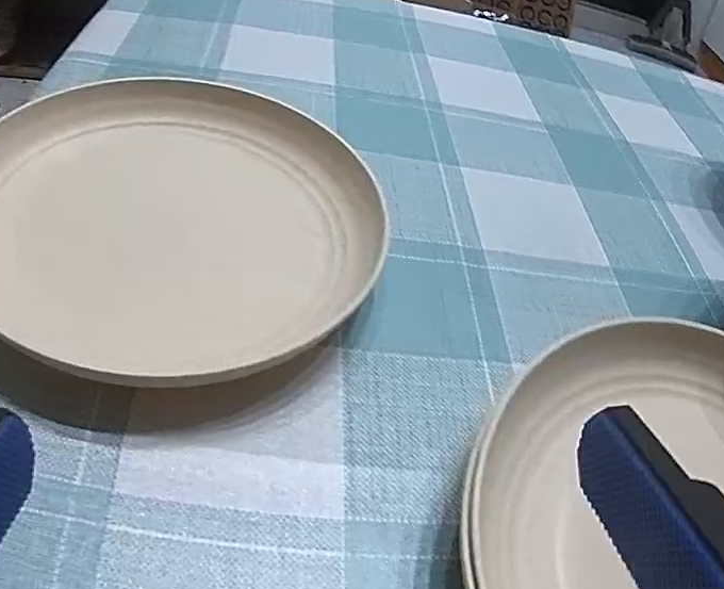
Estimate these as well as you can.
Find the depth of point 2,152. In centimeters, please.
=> Approx. 27.3 centimeters
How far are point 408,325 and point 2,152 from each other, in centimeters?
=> Approx. 20.6 centimeters
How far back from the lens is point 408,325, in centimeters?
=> Approx. 28.0 centimeters
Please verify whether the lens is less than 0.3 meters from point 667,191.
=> No
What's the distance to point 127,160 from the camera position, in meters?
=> Approx. 0.304 meters
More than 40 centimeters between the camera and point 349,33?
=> Yes
